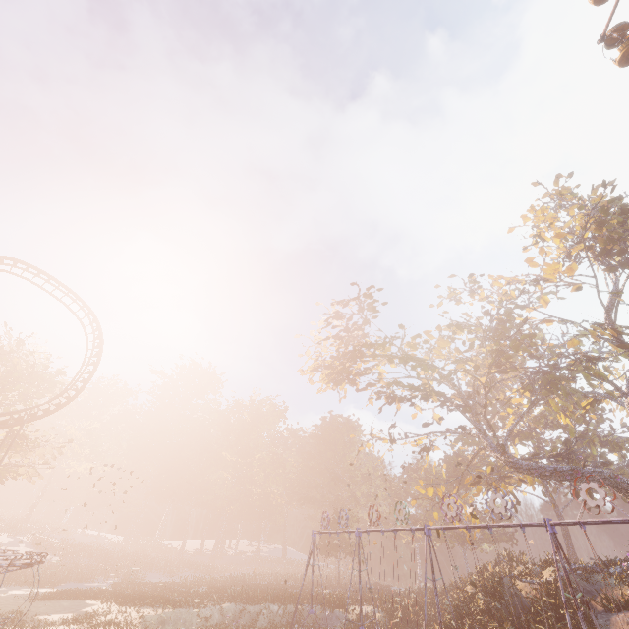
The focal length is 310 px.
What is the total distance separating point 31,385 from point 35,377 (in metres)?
1.76

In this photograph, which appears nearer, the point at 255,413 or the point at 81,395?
the point at 81,395

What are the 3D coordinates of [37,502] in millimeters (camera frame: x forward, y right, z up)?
(53750, -47283, -32166)

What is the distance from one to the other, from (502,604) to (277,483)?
63355 mm

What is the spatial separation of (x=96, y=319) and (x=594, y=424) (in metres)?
62.9

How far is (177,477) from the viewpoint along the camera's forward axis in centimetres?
6325

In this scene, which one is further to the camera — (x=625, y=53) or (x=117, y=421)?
(x=117, y=421)

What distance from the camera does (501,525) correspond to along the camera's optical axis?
490 inches

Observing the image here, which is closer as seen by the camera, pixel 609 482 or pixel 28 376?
pixel 609 482

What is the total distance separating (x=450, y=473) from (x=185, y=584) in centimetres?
4072

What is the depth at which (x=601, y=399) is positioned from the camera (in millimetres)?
27719

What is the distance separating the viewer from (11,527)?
155 feet

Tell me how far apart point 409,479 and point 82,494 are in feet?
253

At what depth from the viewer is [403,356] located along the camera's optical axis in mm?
26000

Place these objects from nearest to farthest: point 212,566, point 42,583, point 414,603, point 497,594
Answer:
point 497,594 < point 414,603 < point 42,583 < point 212,566

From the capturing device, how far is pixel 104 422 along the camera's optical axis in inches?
2689

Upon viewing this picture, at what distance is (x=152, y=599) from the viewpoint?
2592 cm

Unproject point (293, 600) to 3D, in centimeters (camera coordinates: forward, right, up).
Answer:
(2819, -189, -2559)

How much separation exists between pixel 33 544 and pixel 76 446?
13355 millimetres

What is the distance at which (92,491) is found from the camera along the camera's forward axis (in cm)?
6312

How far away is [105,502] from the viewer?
6209cm

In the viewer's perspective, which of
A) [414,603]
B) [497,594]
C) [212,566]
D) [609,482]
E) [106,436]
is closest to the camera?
[497,594]

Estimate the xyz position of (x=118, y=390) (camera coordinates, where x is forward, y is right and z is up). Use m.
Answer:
(66.00, -41.15, -15.98)
